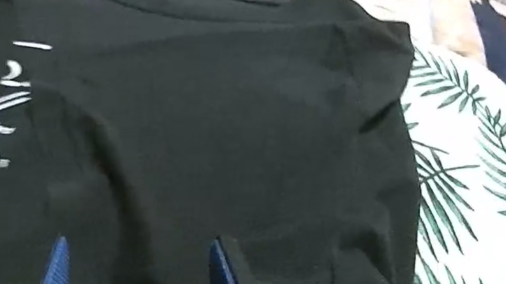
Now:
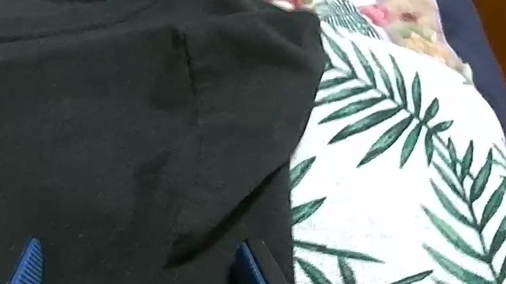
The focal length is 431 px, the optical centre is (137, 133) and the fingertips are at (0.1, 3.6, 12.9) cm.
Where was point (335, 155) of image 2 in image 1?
[421, 104]
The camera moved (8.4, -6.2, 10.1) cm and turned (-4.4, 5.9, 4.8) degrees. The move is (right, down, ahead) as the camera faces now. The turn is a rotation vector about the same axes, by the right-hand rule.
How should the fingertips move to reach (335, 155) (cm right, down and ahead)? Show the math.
Same point in image 1: (421, 104)
Lens distortion: too large to triangulate
Estimated depth ≈ 15.2 cm
Right of the camera ≈ 7.6 cm
Down from the camera ≈ 0.9 cm
From the fingertips = (right, down, depth) - fingertips = (7.6, 0.9, 15.2) - (0.1, 3.6, 12.9) = (7.5, -2.7, 2.3) cm
Is that point where the fingertips would close? no
